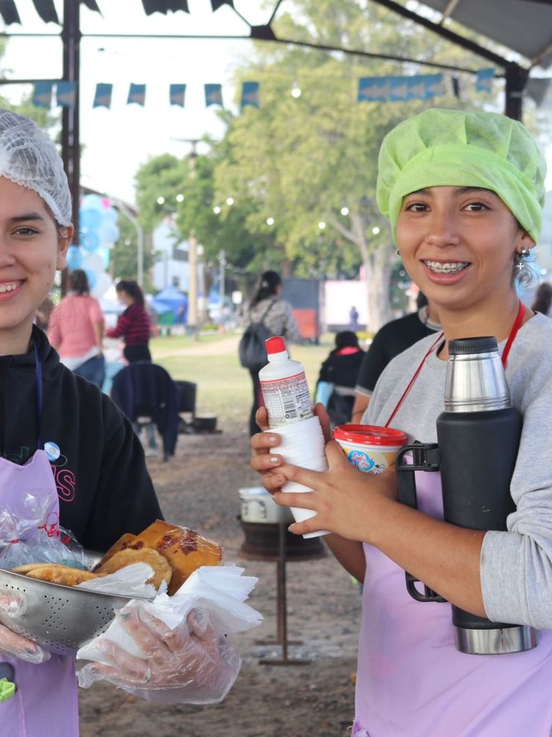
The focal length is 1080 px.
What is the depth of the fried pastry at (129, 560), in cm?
194.2
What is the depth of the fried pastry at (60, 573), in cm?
179.7
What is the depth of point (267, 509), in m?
5.688
